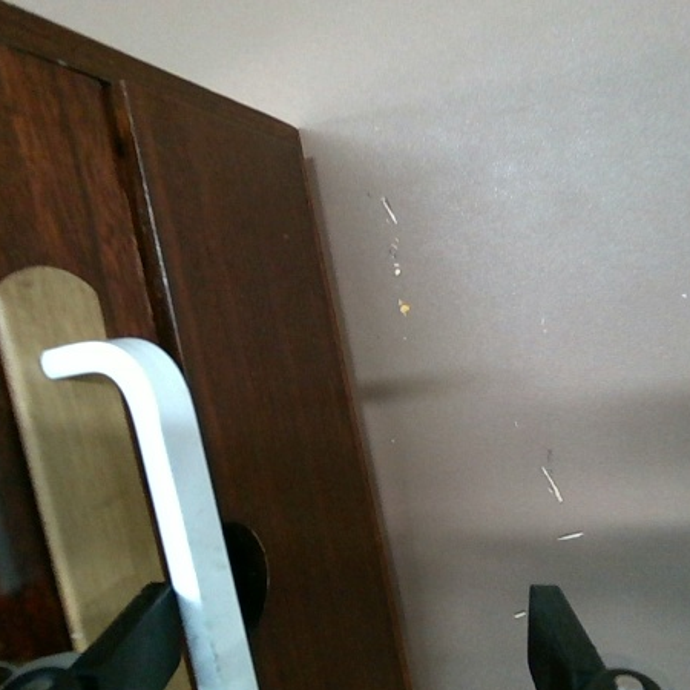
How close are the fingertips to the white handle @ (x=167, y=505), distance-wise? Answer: about 0.060 meters
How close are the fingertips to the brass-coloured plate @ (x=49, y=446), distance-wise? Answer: about 0.087 meters
